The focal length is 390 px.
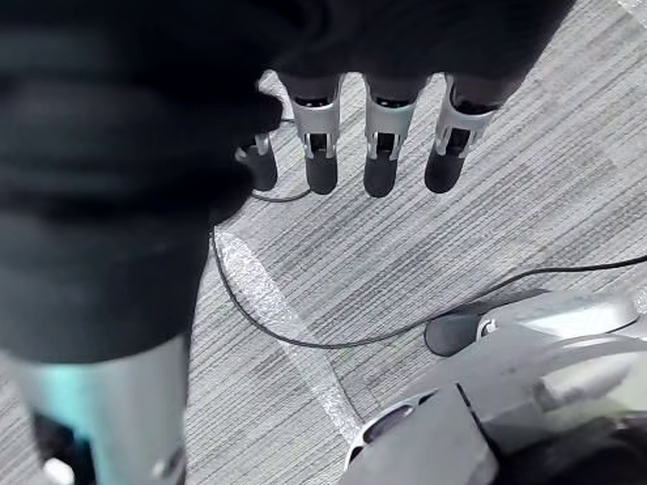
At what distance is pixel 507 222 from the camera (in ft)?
1.872

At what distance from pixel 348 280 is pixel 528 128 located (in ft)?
1.119

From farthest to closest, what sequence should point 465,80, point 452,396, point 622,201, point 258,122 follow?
point 622,201, point 452,396, point 465,80, point 258,122

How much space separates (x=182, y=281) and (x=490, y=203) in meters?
0.584

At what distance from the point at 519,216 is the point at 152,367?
59.2 centimetres

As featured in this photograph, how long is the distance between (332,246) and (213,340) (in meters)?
0.260

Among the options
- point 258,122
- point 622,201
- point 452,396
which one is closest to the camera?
point 258,122

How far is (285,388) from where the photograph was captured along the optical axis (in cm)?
62.6

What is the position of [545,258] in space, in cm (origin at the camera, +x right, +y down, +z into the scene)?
(31.1, 2.2, 55.4)

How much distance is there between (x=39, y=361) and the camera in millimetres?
59

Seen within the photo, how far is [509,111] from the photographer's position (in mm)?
584

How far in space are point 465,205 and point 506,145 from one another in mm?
102

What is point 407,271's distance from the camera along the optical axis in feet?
1.970

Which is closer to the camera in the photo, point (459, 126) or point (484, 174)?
point (459, 126)

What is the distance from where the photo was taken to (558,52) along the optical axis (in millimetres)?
577

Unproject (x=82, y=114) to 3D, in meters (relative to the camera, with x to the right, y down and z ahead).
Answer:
(-0.027, -0.014, 0.045)

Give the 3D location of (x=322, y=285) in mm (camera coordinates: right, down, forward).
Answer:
(-3, 69, 630)

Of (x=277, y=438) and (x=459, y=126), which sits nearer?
(x=459, y=126)

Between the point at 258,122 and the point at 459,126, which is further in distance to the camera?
the point at 459,126

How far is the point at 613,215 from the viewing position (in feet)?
1.767

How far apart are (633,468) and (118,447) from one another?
0.378 ft

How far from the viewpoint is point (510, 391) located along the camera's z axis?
0.449 ft

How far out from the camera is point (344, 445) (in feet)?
1.954
